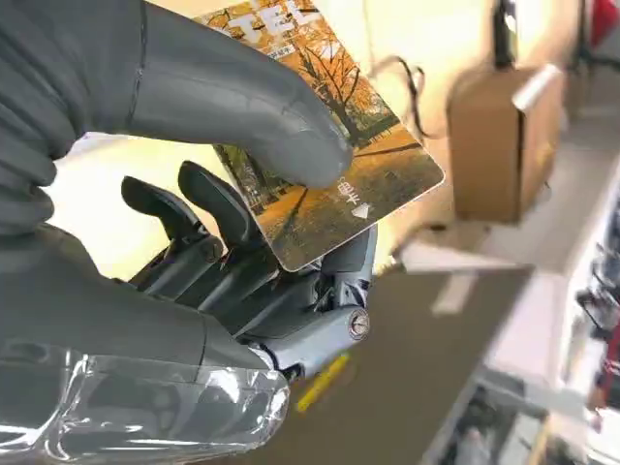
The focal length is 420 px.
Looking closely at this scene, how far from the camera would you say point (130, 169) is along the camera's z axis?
357 mm

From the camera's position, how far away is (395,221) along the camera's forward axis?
65.7 centimetres

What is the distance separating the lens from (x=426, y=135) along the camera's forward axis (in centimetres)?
67.2

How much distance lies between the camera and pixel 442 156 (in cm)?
71.6

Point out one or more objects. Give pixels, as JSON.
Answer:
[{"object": "card", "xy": [370, 180]}]
